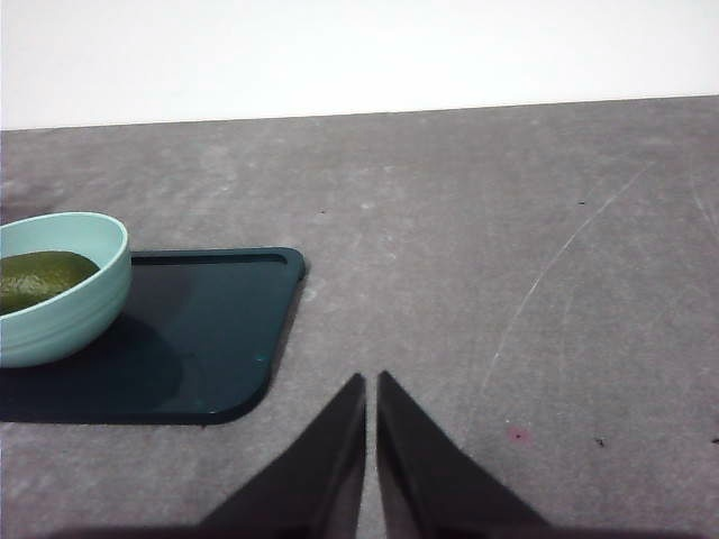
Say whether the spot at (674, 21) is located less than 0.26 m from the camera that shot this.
No
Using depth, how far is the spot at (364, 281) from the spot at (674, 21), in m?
Approx. 0.532 m
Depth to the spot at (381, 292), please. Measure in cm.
Approx. 34.9 cm
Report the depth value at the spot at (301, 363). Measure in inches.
Approx. 11.7 in
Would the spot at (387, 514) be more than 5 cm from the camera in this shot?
Yes
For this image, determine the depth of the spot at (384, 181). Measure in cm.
Approx. 50.2 cm
